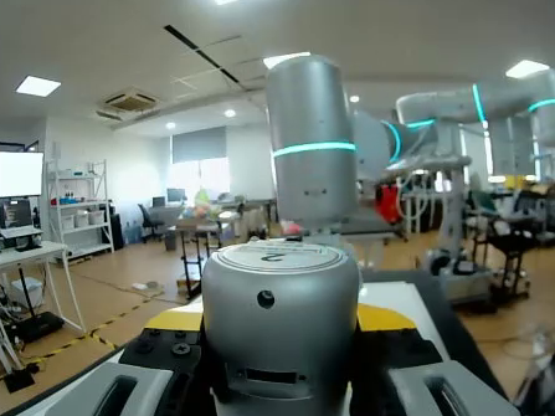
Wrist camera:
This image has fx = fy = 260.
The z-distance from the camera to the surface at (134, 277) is 117.9 inches.
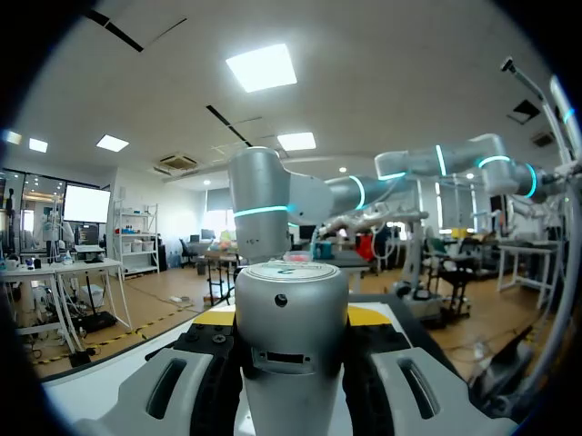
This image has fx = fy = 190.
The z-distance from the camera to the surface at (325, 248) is 76.6 inches.
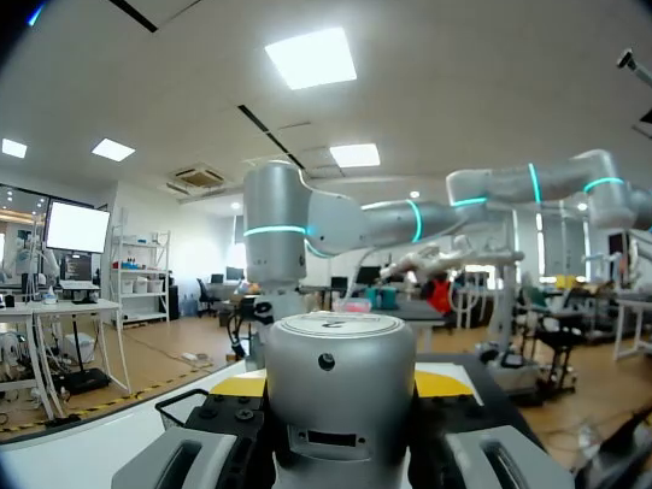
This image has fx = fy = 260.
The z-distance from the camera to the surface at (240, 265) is 223.5 inches.
